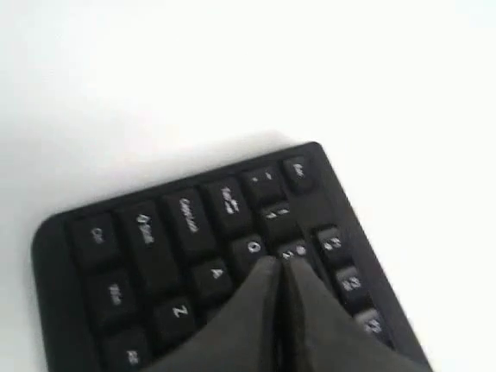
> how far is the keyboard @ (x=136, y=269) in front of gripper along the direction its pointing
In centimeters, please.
5.2 cm
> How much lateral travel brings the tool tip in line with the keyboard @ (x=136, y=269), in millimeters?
58 mm left
